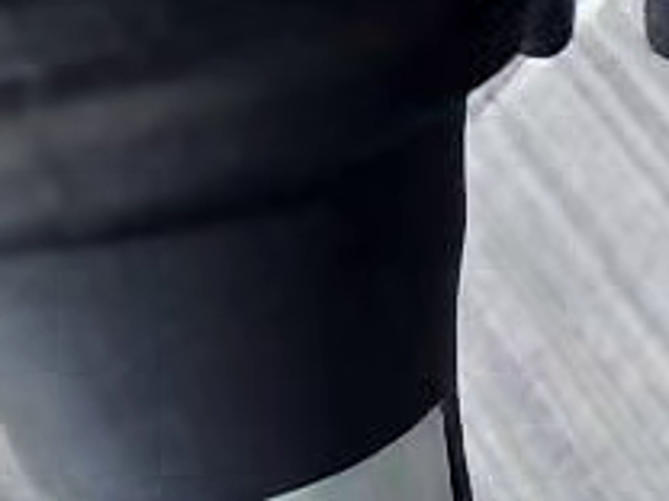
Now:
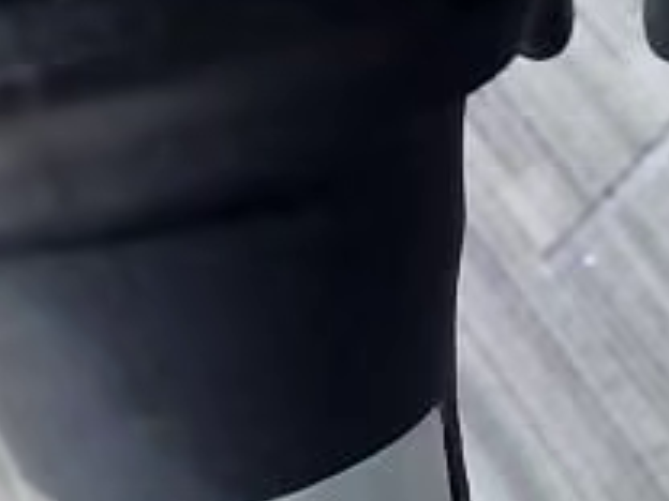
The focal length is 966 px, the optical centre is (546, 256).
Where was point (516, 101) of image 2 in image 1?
hidden
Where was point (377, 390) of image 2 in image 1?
on the gripper
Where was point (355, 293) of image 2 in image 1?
on the gripper
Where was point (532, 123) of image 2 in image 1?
hidden
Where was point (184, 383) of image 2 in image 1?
on the gripper
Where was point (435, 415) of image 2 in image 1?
on the gripper
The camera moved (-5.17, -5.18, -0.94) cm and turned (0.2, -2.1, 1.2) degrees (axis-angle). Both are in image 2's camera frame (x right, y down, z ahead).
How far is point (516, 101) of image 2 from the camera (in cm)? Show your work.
Match in image 1: hidden, so can't triangulate
Depth ≈ 61.5 cm
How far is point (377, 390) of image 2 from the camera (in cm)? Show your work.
Match in image 1: it moves with the camera, so can't triangulate
Depth ≈ 6.9 cm
